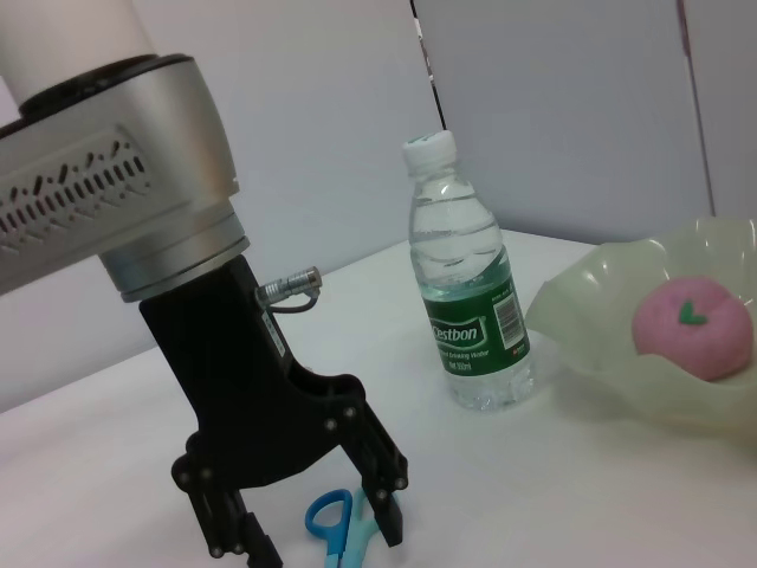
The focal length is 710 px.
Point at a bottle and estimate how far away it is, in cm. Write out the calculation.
Location: (467, 285)
Edge pixels: (425, 137), (502, 407)
Size in pixels = sqrt((502 - 425)**2 + (407 - 137)**2) = 281 px
Actual size ~ 17.7 cm
Depth = focal length * actual size / size in pixels = 710 * 17.7 / 281 = 44.7 cm
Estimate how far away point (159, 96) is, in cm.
23.8
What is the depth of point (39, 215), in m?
0.242
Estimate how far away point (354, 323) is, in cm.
68.9
